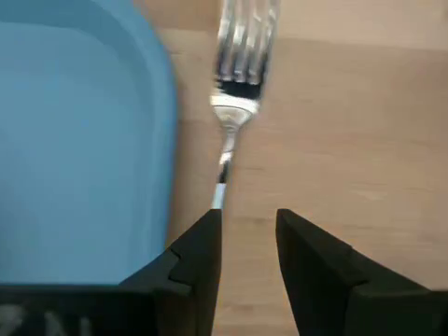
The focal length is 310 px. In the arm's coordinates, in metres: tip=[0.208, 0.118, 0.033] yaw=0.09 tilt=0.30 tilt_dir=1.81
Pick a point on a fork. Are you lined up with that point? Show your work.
Fork: at (237, 56)
Going straight down, the gripper lands at: (247, 197)
Error right in the image ≈ -0.005 m
Error up in the image ≈ 0.073 m
Image right, in the arm's axes = (cos(yaw), sin(yaw)) = (cos(0.09), sin(0.09)) = (0.996, 0.090)
Image up, in the arm's axes = (-sin(yaw), cos(yaw)) = (-0.090, 0.996)
Move = error right × image right + error up × image up = -0.005 × (0.996, 0.090) + 0.073 × (-0.090, 0.996) = (-0.012, 0.072) m
Target = tip + move = (0.208, 0.118) + (-0.012, 0.072) = (0.196, 0.190) m
Distance to move = √((-0.012)² + 0.072²) = 0.073 m
Lined up (within 0.02 m)? 0.073 ≥ 0.02, so no
